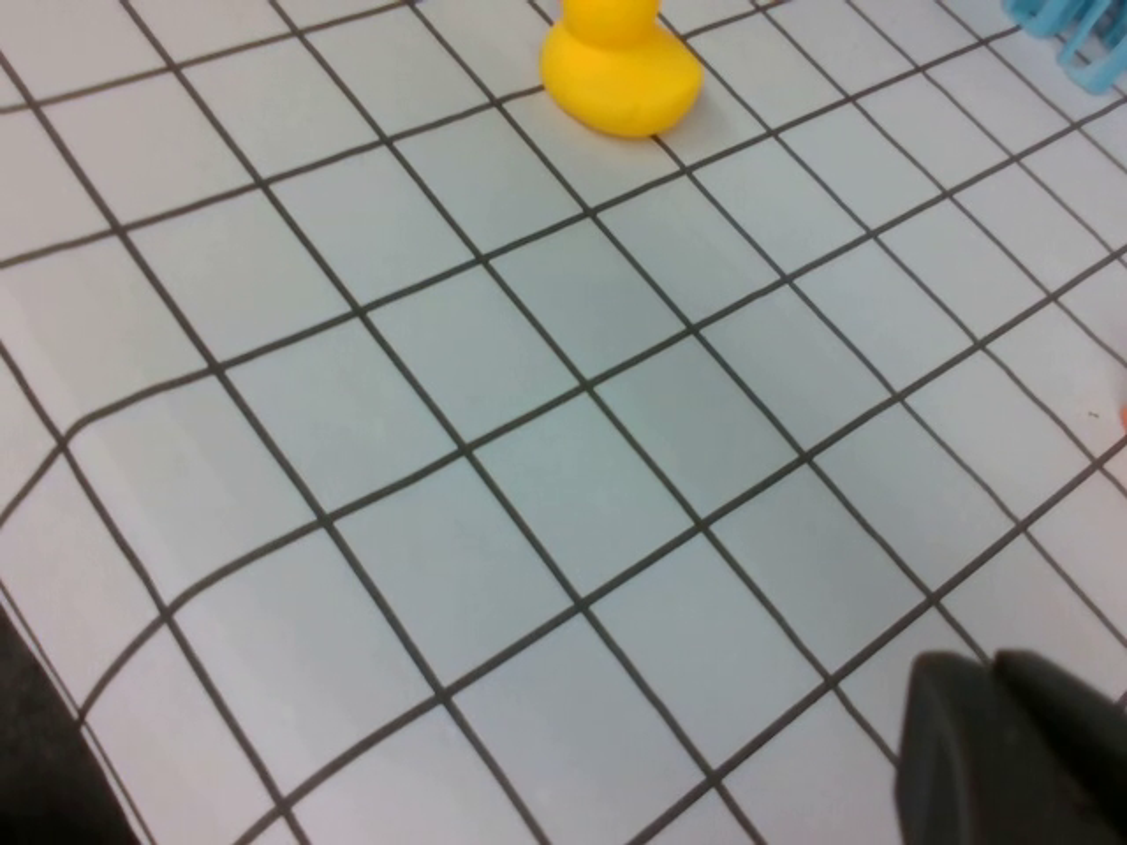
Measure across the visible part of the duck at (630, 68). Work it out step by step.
Physical span ≈ 4.8 cm
Opposite edges: (541, 68), (699, 68)
Span in pixels = 699 − 541 = 158 px
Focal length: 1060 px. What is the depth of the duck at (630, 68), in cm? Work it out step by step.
Depth = focal length × physical span / span in pixels = 1060 × 4.8 / 158 = 32.2 cm
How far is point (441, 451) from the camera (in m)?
0.258
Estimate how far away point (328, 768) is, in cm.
21.6
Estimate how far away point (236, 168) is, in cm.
28.7
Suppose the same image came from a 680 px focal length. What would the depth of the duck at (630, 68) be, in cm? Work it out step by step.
Depth = focal length × physical span / span in pixels = 680 × 4.8 / 158 = 20.7 cm
